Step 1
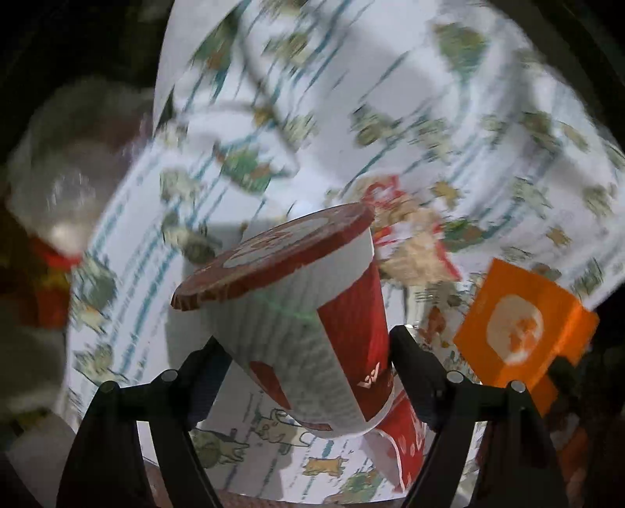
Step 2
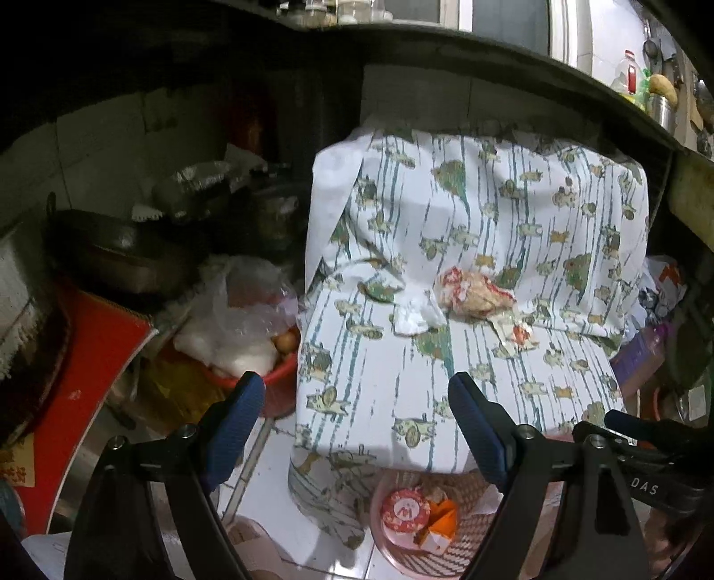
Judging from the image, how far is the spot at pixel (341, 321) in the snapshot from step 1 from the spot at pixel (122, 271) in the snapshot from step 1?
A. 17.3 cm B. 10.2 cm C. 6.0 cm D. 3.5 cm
A
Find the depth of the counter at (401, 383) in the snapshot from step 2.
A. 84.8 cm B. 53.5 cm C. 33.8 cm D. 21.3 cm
C
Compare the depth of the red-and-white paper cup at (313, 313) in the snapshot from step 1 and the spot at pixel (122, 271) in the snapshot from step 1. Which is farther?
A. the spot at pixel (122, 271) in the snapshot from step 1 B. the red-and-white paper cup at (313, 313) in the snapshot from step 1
A
